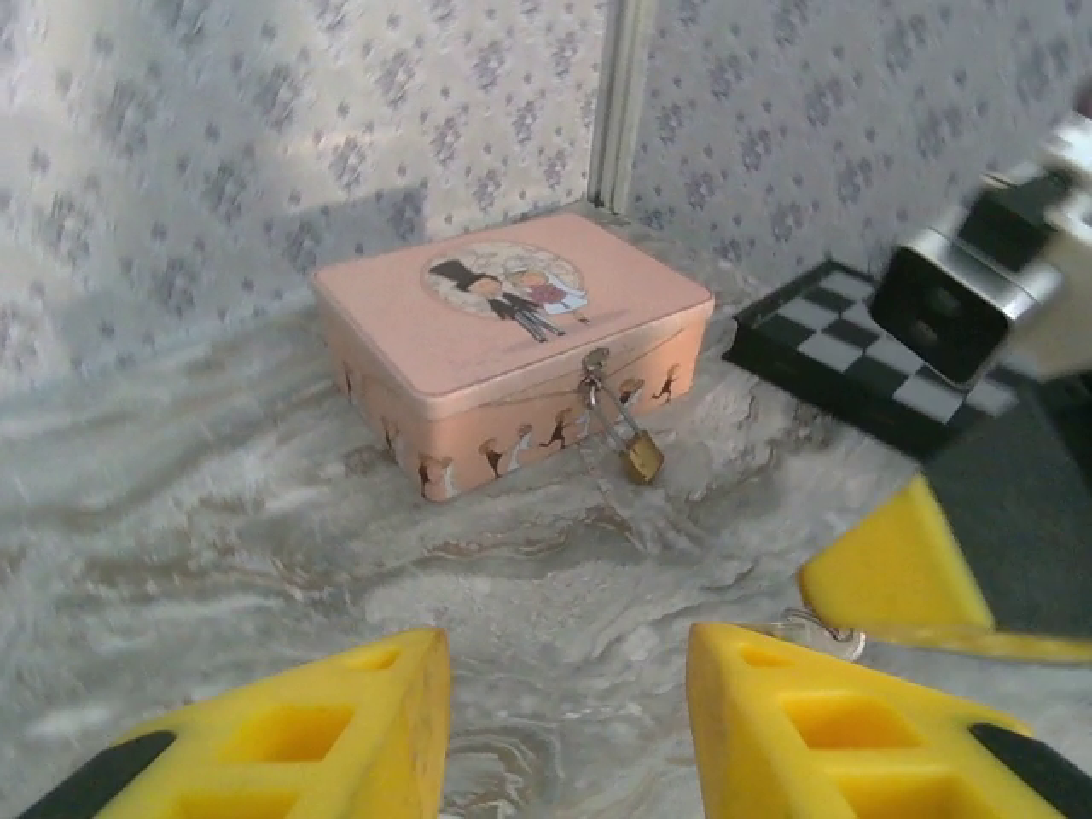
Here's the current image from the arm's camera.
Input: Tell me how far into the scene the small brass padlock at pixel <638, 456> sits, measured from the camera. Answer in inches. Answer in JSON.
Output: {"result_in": 17.7}
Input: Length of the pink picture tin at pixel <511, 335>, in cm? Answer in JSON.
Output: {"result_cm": 27.7}
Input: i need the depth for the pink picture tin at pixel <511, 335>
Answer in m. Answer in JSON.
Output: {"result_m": 0.429}
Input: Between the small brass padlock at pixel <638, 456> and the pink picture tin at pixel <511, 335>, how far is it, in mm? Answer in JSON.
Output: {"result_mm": 117}
